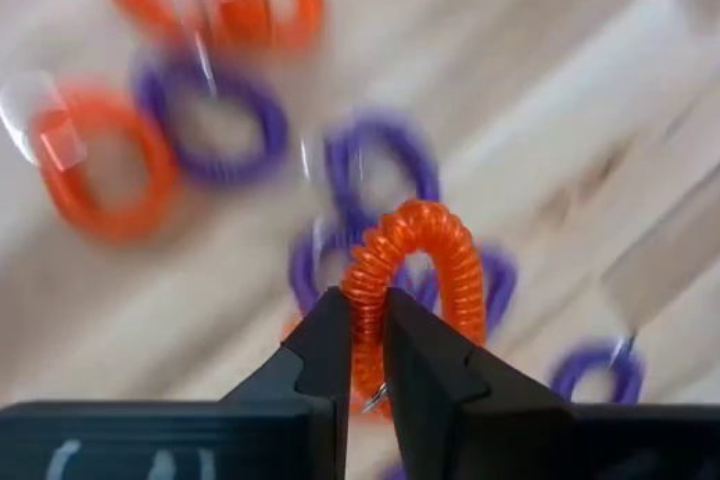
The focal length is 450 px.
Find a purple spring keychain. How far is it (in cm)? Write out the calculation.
Pixel: (175, 79)
Opposite edges: (174, 56), (260, 178)
Apparent size = √((260 - 174)² + (178 - 56)²) = 149 px
Physical size ≈ 5.3 cm
Depth = focal length × physical size / apparent size = 450 × 5.3 / 149 = 16.0 cm
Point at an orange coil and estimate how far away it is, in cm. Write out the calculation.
Pixel: (97, 113)
Opposite edges: (44, 113), (163, 219)
Apparent size = √((163 - 44)² + (219 - 113)²) = 159 px
Physical size ≈ 5.4 cm
Depth = focal length × physical size / apparent size = 450 × 5.4 / 159 = 15.3 cm
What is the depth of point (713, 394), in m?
0.24
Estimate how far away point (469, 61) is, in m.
0.19
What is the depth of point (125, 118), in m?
0.16
